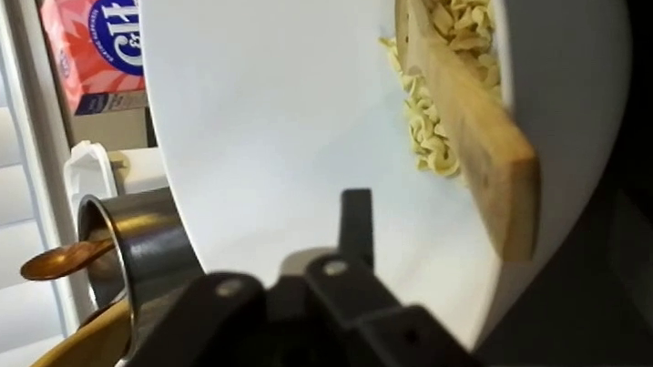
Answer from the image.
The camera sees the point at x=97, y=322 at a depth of 517mm.
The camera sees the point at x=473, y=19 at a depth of 358mm.
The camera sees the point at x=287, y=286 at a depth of 129mm.
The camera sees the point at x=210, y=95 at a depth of 400mm.
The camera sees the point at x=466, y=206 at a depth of 387mm.
